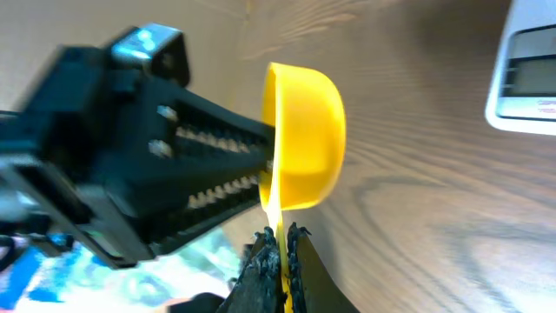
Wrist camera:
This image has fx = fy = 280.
How far do the arm's fingertips sit from the scale @ (x=519, y=111)? Use millimetres. Roughly is fine. Don't use digits.
One hundred eighty-five millimetres
